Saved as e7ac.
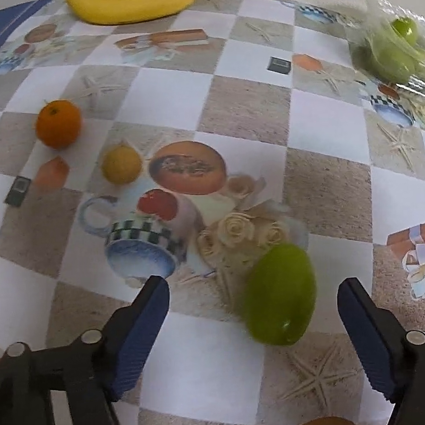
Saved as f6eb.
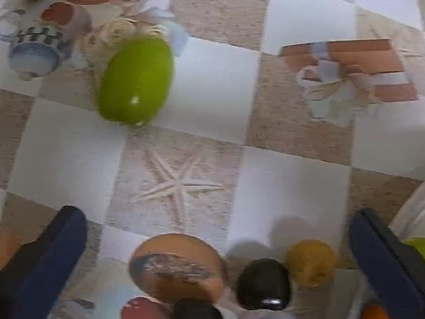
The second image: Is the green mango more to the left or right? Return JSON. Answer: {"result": "left"}
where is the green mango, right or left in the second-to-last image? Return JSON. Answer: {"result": "right"}
